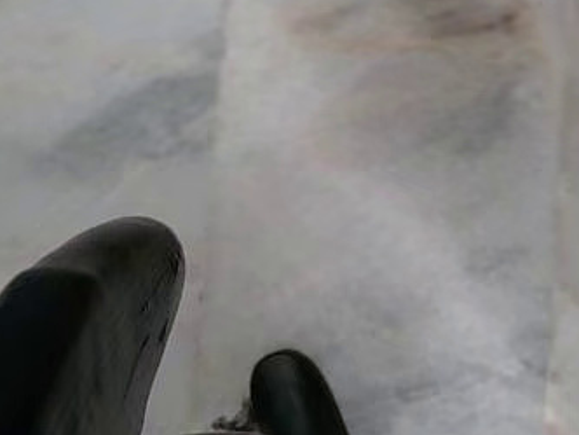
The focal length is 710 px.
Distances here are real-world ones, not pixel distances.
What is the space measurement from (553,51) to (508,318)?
250 mm

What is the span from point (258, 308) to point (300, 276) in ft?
0.16

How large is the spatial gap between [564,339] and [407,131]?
0.23 metres

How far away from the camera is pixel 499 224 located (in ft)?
2.01

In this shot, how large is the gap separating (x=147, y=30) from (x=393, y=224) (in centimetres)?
29.9

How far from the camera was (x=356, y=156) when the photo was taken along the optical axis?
65.5 cm

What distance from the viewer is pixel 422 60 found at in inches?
25.91

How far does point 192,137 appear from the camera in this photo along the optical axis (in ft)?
2.20

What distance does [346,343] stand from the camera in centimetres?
62.0

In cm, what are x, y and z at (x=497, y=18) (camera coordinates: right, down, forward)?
(19.4, -18.5, 65.5)

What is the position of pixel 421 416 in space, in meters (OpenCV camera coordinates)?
(0.116, 0.174, 0.609)

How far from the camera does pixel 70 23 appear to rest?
70.0 centimetres

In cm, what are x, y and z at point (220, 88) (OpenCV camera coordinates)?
(-6.4, -12.1, 67.2)

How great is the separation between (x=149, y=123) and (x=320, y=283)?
0.22 m

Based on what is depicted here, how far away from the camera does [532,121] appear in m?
0.64

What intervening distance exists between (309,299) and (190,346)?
0.12 m

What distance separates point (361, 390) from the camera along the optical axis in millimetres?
615

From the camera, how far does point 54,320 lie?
0.07m
